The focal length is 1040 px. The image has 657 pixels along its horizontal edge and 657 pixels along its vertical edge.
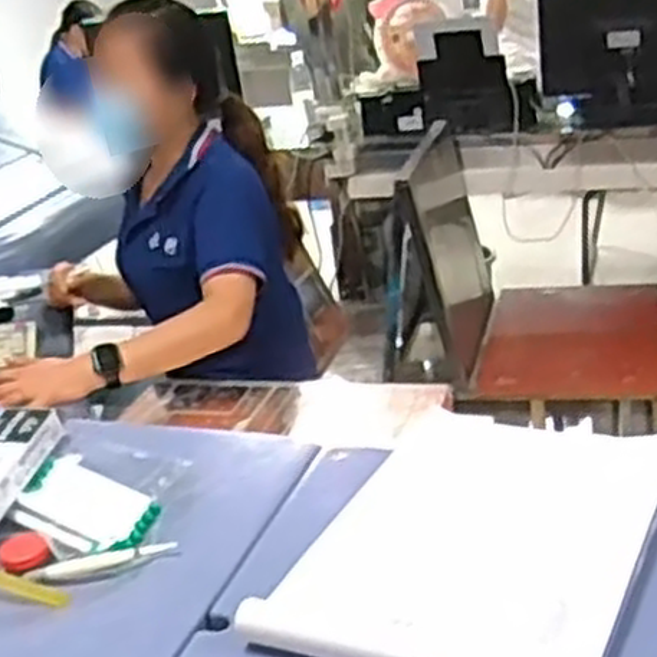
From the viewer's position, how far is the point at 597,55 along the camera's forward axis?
259.7 centimetres

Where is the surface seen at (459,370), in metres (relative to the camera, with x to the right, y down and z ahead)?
(0.291, 0.092, 2.299)

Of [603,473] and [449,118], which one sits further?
[449,118]

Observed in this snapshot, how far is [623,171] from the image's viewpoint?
2516 millimetres

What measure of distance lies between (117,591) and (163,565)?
3.5cm

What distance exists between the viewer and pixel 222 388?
155.8 cm

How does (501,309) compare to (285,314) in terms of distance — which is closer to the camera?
(285,314)

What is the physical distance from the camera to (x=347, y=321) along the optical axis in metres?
2.815

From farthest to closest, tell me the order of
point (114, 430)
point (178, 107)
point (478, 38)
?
point (478, 38) → point (178, 107) → point (114, 430)

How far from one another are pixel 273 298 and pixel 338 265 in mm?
1174

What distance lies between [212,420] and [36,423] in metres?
0.565

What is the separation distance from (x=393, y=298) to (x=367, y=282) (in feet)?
1.978

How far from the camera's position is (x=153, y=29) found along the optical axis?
5.361ft

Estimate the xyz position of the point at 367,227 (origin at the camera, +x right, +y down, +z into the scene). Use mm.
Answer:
(108, -278, 2862)

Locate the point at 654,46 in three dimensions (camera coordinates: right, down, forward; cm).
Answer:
(81.1, -70.1, 253.2)

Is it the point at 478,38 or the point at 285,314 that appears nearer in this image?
the point at 285,314

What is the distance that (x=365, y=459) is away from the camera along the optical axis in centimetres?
79.9

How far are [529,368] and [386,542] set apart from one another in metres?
1.642

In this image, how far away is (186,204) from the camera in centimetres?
167.4

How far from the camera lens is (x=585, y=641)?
1.933 ft

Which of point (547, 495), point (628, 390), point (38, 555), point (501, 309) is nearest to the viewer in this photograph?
point (547, 495)

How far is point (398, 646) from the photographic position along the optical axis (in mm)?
623

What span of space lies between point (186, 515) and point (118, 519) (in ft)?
0.201
